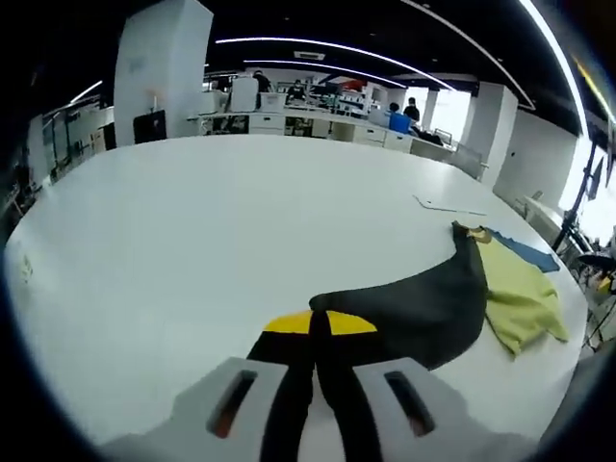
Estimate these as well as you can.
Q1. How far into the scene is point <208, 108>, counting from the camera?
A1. About 67.2 in.

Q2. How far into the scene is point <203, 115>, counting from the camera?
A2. About 68.3 in.

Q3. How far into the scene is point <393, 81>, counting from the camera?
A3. About 217.5 in.

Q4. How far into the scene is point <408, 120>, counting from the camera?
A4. About 87.2 in.

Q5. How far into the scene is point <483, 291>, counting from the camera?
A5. About 8.2 in.

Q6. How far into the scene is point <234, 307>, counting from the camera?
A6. About 7.1 in.

